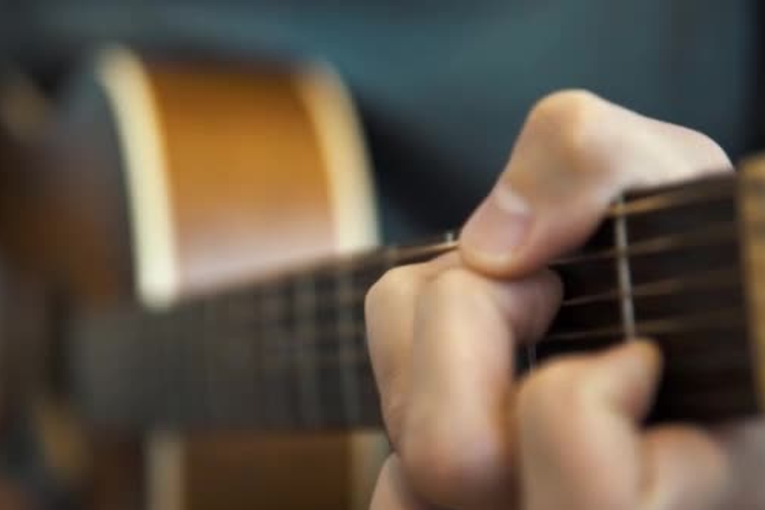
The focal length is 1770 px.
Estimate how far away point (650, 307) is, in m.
0.340
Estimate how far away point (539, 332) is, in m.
0.364
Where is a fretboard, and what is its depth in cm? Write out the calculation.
Pixel: (327, 349)
Edge pixels: (76, 374), (739, 281)
Span in pixels = √((739 - 76)² + (374 - 281)²) = 669 px
Physical span ≈ 18.0 cm
Distance from the camera = focal length × physical span / span in pixels = 1770 × 18.0 / 669 = 47.6 cm
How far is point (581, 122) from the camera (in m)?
0.352
